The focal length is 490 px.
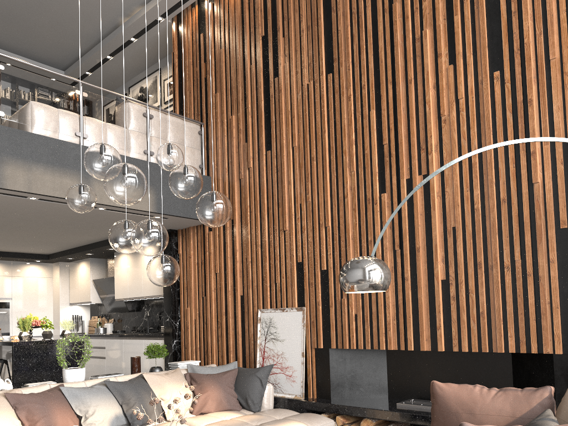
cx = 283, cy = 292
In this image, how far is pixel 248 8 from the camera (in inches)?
239

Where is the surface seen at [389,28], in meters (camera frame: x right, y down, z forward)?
(1.02, -2.55, 4.70)

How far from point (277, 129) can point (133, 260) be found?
3.52 m

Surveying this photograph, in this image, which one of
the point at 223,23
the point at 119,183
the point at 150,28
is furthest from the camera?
the point at 150,28

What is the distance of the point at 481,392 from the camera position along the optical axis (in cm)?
311

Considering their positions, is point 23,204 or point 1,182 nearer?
point 1,182

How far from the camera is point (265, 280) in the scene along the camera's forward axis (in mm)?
5753

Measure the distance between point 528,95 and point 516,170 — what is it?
22.9 inches

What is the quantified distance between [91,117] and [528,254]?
4616mm

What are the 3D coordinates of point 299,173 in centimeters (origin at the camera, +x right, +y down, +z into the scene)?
(18, -134, 546)

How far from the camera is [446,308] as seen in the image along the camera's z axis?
431 centimetres

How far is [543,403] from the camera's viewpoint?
2908mm

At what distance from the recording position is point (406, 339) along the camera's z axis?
456 centimetres

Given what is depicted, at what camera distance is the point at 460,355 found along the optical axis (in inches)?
184

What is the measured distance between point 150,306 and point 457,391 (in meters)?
6.15

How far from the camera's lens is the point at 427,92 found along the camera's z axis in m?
4.41

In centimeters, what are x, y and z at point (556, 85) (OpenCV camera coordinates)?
(209, -159, 373)

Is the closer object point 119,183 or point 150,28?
point 119,183

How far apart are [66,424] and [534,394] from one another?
3.54 m

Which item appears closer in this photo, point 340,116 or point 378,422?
point 378,422

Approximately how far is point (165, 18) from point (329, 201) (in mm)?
4212

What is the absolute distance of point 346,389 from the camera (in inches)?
203

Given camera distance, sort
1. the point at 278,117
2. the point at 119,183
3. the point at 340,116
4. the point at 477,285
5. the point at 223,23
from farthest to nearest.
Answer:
the point at 223,23 → the point at 278,117 → the point at 340,116 → the point at 477,285 → the point at 119,183
